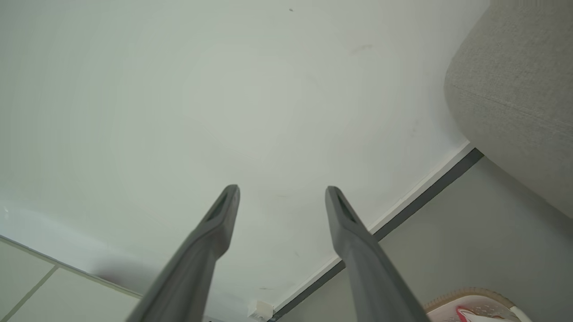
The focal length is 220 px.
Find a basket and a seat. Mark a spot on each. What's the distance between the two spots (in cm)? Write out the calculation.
Basket: pixel (470, 294), depth ~ 33.4 cm
Seat: pixel (515, 90), depth ~ 22.4 cm
Offset across the image ~ 28.7 cm
Depth offset = 33.4 - 22.4 = 11.0 cm
Total distance = sqrt(offset across the image**2 + depth offset**2) = sqrt(28.7**2 + 11.0**2) = 30.7 cm
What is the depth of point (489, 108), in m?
0.263
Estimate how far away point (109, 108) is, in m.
0.556
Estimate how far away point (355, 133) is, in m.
0.554
